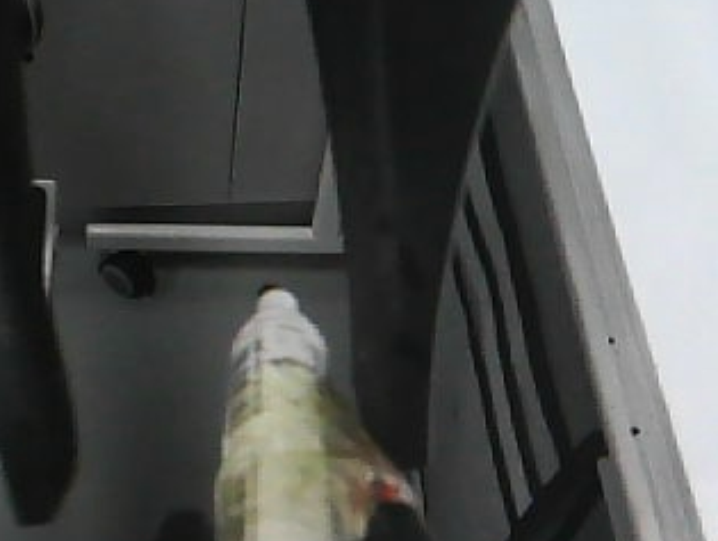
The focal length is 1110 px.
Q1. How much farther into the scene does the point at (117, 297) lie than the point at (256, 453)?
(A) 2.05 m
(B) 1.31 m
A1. (B) 1.31 m

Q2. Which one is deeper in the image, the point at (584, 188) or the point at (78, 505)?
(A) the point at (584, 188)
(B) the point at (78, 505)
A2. (B) the point at (78, 505)

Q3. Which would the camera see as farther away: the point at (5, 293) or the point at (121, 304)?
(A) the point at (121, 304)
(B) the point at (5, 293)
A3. (A) the point at (121, 304)

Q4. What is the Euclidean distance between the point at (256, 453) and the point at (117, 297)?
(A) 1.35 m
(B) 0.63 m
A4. (A) 1.35 m

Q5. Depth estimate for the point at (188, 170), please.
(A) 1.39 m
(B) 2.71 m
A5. (A) 1.39 m

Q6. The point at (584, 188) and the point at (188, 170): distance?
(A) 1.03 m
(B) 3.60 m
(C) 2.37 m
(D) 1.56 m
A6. (A) 1.03 m

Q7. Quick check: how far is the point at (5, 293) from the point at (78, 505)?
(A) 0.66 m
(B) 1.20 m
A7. (B) 1.20 m

